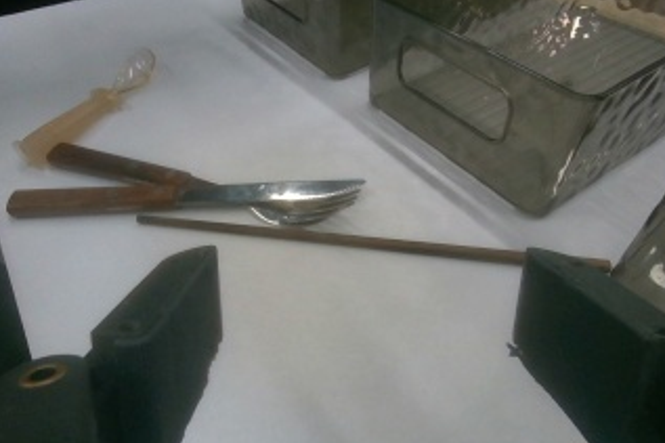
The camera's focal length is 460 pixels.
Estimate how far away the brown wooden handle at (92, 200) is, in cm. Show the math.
Physical size ≈ 9.9 cm
Endpoints: (7, 204), (176, 198)
Apparent size = √((176 − 7)² + (204 − 198)²) = 169 px
Depth = focal length × physical size / apparent size = 460 × 9.9 / 169 = 26.9 cm
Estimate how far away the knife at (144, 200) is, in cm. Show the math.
Physical size ≈ 19.3 cm
Endpoints: (7, 205), (342, 195)
Apparent size = √((342 − 7)² + (205 − 195)²) = 335 px
Depth = focal length × physical size / apparent size = 460 × 19.3 / 335 = 26.5 cm
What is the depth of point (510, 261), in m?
0.23
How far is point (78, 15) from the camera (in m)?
0.43
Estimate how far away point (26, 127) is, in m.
0.32
